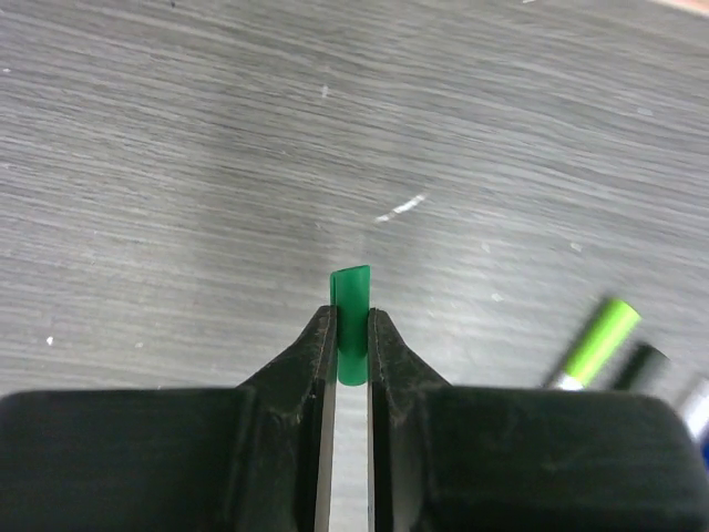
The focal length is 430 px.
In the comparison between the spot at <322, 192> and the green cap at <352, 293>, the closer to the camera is the green cap at <352, 293>.
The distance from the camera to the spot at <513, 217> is 7 inches.
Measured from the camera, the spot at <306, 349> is 4 inches away.
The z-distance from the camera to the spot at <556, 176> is 7 inches.
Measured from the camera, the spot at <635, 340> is 8 inches away.
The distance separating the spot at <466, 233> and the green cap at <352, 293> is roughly 3 inches.
